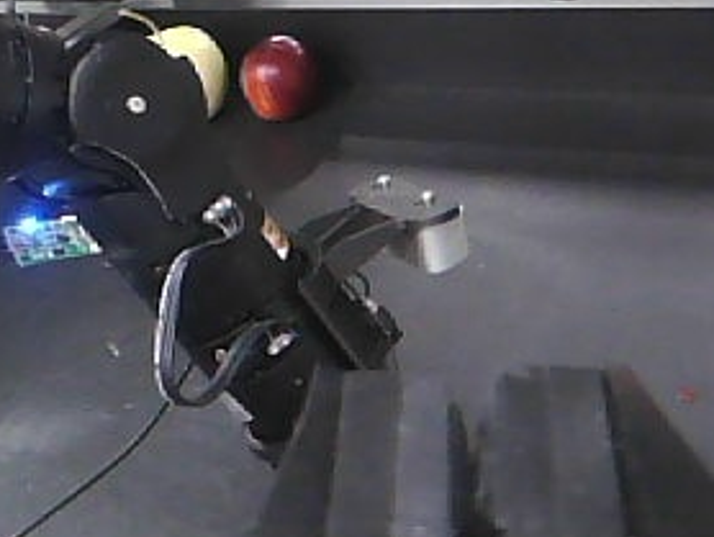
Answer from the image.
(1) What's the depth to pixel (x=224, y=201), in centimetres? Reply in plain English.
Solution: Its depth is about 53 centimetres.
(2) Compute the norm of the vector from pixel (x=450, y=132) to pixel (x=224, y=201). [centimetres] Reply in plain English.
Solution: It comes to 40 centimetres.
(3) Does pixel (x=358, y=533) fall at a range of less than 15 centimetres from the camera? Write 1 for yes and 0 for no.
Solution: 1
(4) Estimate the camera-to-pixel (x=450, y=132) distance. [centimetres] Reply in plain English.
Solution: That's 90 centimetres.
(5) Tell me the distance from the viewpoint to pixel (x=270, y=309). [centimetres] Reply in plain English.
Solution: Depth: 55 centimetres.
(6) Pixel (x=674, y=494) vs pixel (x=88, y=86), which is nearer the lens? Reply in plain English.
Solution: Pixel (x=674, y=494) is closer.
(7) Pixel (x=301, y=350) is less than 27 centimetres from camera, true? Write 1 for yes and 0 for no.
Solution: 0
